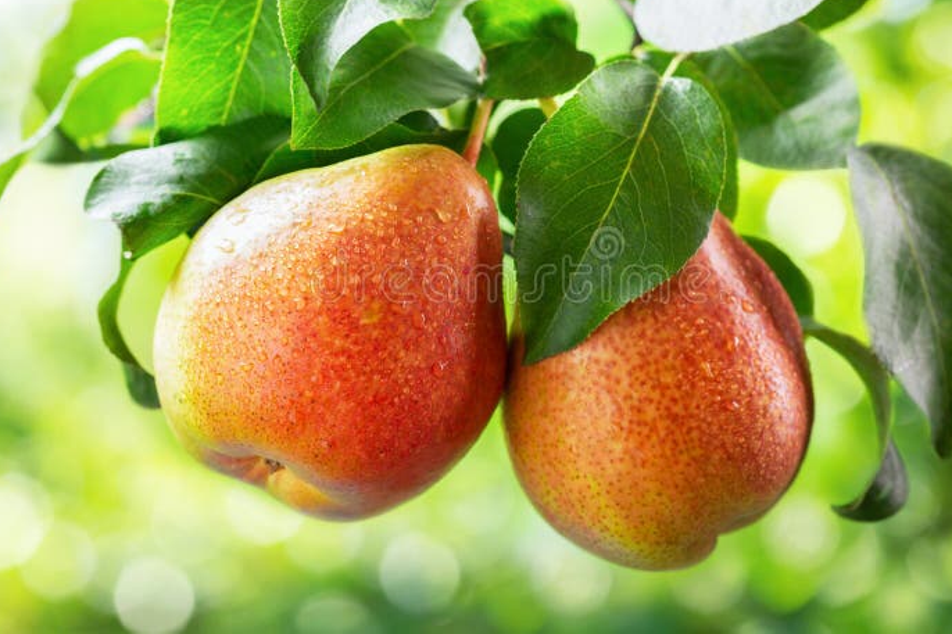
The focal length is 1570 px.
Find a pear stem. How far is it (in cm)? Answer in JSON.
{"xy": [478, 131], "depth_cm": 33.9}
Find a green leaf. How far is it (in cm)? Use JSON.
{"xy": [934, 283], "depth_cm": 34.1}
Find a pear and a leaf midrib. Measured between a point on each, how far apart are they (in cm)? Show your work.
Pear: pixel (340, 332), depth ≈ 29.5 cm
Leaf midrib: pixel (616, 192), depth ≈ 29.8 cm
Gap across the image ≈ 5.9 cm
Depth gap = 29.8 - 29.5 = 0.3 cm
Distance = sqrt(gap across the image^2 + depth gap^2) = sqrt(5.9^2 + 0.3^2) = 5.9 cm
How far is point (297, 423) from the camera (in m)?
0.297
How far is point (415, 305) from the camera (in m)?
0.299
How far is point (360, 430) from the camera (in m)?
0.298
